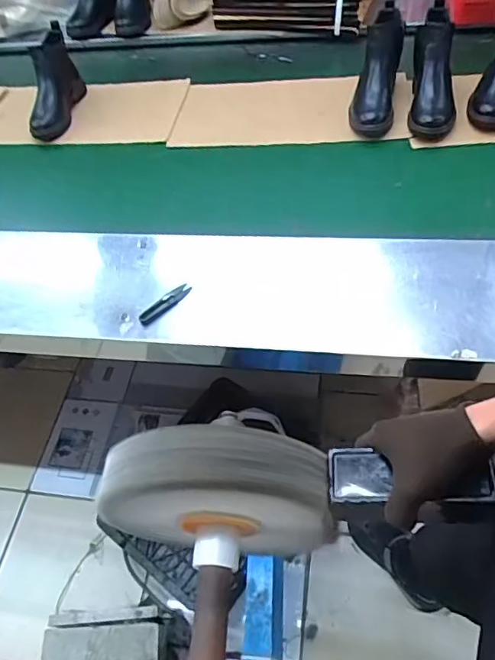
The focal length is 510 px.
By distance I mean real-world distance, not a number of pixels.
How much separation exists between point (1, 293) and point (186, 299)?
319 mm

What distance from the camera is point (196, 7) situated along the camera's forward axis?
51.16 inches

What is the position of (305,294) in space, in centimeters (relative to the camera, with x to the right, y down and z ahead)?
(9.0, -5.5, 78.0)

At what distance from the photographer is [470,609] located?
28.11 inches

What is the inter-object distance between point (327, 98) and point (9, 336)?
31.89 inches

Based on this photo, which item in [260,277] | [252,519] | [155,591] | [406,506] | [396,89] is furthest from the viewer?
[155,591]

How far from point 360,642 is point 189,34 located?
4.835ft

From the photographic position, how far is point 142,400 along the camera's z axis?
1567mm

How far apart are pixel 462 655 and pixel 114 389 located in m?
1.11

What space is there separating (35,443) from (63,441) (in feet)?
0.26

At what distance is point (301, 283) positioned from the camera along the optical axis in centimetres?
79.5

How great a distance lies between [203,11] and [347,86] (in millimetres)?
486

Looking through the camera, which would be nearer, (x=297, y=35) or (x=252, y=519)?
(x=252, y=519)

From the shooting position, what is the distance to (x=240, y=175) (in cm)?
105.5

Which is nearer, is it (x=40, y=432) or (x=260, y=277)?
(x=260, y=277)

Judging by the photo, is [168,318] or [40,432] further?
[40,432]

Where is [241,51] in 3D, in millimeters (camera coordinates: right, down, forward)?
(-16, -681, 1242)

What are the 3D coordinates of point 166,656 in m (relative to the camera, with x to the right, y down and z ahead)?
(-0.180, 0.728, 1.132)

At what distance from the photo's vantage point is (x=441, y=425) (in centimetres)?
45.6

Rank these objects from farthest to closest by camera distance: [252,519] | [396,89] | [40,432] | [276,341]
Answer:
[40,432] → [396,89] → [276,341] → [252,519]

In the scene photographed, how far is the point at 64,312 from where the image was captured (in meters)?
0.81

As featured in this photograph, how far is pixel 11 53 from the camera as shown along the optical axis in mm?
1314

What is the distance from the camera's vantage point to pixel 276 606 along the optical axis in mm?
874
